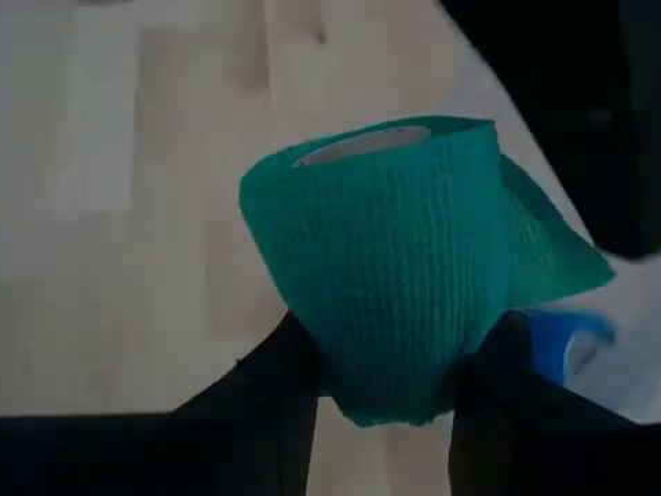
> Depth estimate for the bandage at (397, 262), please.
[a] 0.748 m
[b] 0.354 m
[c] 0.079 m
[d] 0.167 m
[c] 0.079 m
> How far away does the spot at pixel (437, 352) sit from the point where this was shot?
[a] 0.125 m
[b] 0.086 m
[b] 0.086 m
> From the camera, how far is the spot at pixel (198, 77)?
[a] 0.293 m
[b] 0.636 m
[a] 0.293 m
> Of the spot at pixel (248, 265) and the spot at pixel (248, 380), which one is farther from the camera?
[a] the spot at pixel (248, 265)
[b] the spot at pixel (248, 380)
[a] the spot at pixel (248, 265)
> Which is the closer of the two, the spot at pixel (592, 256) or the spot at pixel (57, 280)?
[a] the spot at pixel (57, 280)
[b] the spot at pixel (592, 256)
[b] the spot at pixel (592, 256)
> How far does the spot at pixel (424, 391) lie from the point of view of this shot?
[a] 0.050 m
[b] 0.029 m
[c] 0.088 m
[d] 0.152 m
[c] 0.088 m
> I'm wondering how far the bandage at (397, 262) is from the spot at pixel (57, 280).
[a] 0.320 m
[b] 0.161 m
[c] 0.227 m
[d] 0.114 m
[c] 0.227 m
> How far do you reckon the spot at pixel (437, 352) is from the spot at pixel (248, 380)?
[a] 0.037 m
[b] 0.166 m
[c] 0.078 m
[a] 0.037 m
